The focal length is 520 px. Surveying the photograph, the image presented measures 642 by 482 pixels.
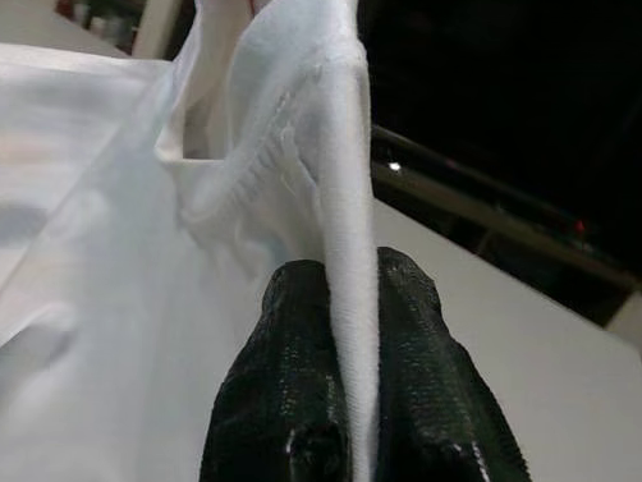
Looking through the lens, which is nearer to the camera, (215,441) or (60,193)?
(215,441)

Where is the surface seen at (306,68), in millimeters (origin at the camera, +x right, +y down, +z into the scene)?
(-2, -27, 80)

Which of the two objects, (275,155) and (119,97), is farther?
(119,97)

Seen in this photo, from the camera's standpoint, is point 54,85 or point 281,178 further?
point 54,85

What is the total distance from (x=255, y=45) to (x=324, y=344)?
66 mm

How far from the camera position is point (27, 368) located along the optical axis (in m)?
0.182

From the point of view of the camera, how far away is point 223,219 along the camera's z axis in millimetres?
130

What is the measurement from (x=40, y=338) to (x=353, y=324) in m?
0.171

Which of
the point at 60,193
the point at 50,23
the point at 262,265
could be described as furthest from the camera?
the point at 50,23

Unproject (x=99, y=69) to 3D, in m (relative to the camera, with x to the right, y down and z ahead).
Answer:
(-0.126, -0.097, 0.281)

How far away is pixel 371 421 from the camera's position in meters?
0.061

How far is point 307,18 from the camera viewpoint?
87mm

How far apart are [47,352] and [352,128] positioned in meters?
0.170

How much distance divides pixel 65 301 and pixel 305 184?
0.164 metres

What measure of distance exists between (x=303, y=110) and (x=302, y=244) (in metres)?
0.024

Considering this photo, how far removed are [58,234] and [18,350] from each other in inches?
2.40

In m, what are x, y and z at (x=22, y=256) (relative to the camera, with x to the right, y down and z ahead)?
(-0.133, 0.007, 0.222)

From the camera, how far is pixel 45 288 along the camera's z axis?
0.210 m

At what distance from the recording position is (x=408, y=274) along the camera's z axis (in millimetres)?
73

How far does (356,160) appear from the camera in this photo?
0.071m

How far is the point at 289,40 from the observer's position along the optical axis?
0.295 ft

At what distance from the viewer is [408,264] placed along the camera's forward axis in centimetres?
7.5

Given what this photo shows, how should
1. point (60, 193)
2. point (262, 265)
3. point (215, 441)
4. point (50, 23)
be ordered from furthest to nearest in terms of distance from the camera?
point (50, 23) → point (60, 193) → point (262, 265) → point (215, 441)
